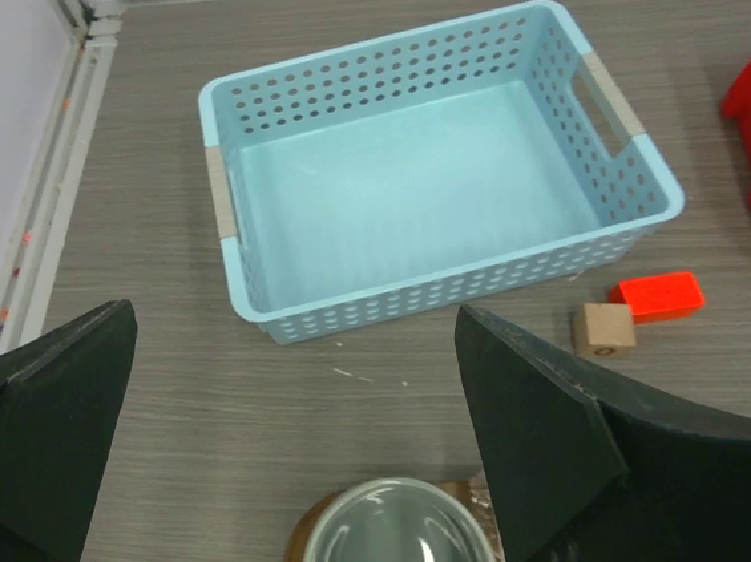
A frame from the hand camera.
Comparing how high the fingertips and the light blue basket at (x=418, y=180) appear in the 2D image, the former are lower.
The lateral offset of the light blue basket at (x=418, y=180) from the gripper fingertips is 10.1 centimetres to the right.
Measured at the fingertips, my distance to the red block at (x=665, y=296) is 35.0 centimetres.
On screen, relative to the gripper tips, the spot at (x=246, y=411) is lower.
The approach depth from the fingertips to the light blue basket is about 27.0 centimetres.
